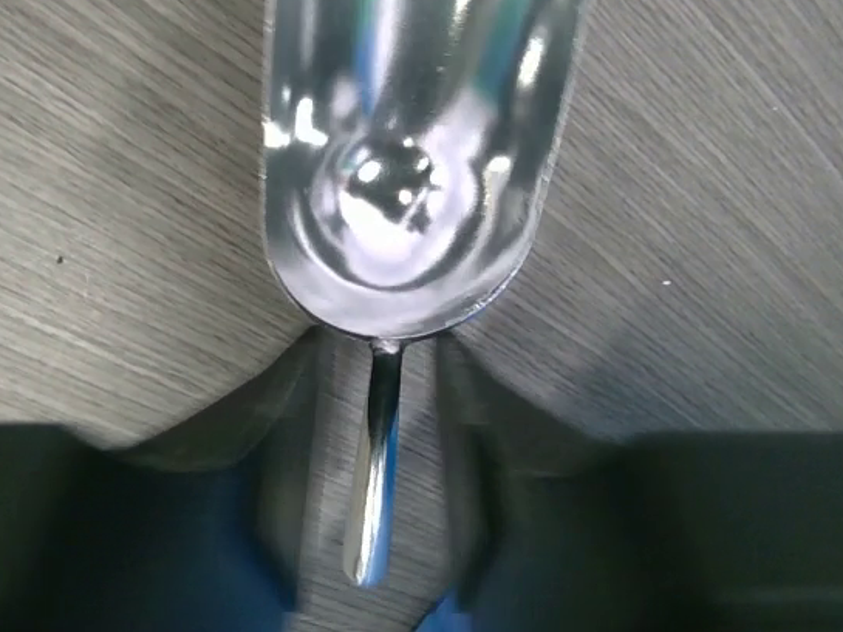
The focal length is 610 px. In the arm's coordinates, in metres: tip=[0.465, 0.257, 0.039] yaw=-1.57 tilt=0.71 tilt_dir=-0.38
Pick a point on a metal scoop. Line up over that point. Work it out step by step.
Metal scoop: at (423, 19)
Spot straight below the gripper: (377, 346)
Error right in the picture ≈ 0.003 m
Error up in the picture ≈ 0.073 m
Picture right, in the arm's axes = (cos(yaw), sin(yaw)) = (cos(-1.57), sin(-1.57)) = (0.001, -1.000)
Picture up, in the arm's axes = (-sin(yaw), cos(yaw)) = (1.000, 0.001)
Move = error right × picture right + error up × picture up = 0.003 × (0.001, -1.000) + 0.073 × (1.000, 0.001) = (0.073, -0.003) m
Goal = tip + move = (0.465, 0.257) + (0.073, -0.003) = (0.538, 0.254) m
Length of the move = √(0.073² + (-0.003)²) = 0.073 m
Lined up before moving (within 0.02 m)? 0.073 ≥ 0.02, so no
